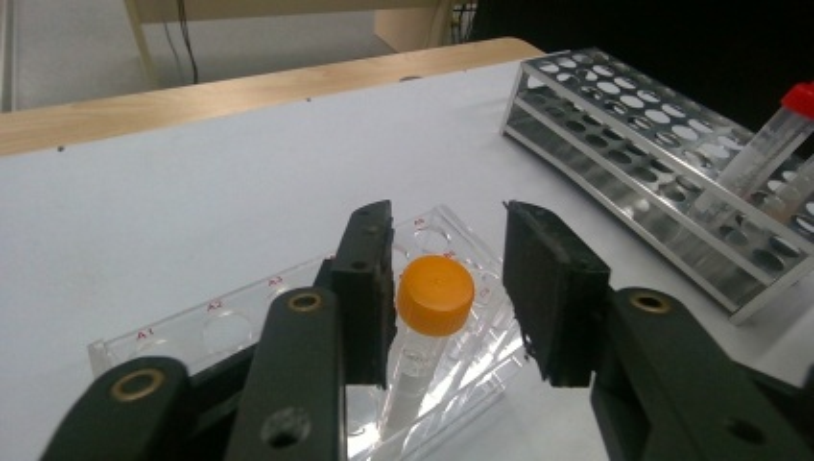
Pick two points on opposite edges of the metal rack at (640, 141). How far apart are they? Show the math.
Physical size ≈ 24.4 cm
Edges: (535, 57), (801, 276)
Size in the image = √((801 - 535)² + (276 - 57)²) = 345 px
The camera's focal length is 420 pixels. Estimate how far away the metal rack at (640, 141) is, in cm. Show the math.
Distance = focal length · physical size / size in the image = 420 · 24.4 / 345 = 29.7 cm
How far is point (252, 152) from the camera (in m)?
0.335
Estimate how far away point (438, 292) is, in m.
0.095
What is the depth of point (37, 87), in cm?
154.6
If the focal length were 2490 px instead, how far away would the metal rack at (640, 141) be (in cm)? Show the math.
Distance = focal length · physical size / size in the image = 2490 · 24.4 / 345 = 176.1 cm
